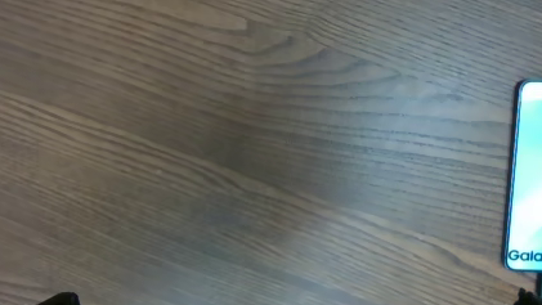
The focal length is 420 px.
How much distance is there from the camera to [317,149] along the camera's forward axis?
13.89 inches

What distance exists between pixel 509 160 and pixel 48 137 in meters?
0.396

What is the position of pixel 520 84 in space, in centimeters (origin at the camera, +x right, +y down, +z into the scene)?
(20.3, -5.5, 33.3)

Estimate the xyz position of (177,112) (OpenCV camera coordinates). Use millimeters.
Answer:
(-80, -34, 362)

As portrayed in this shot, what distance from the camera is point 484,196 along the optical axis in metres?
0.342

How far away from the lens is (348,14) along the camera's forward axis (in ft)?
1.126

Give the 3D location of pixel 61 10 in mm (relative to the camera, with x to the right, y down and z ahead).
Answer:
(-179, -120, 367)

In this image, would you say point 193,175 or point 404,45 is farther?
point 193,175

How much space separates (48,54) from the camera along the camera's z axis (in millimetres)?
370

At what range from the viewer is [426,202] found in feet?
1.138

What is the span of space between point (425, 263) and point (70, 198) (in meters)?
0.318

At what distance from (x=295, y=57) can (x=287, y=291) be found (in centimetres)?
20.2

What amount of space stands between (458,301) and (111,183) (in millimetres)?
321

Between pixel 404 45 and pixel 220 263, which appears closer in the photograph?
pixel 404 45

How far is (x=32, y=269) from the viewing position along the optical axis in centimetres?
38.7

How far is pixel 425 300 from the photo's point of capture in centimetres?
35.3

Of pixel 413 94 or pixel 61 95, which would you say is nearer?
pixel 413 94

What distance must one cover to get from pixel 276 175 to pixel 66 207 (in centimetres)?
19.2

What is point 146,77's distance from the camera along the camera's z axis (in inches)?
14.30

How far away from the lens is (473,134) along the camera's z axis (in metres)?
0.339

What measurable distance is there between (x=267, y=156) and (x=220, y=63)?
8.7 cm
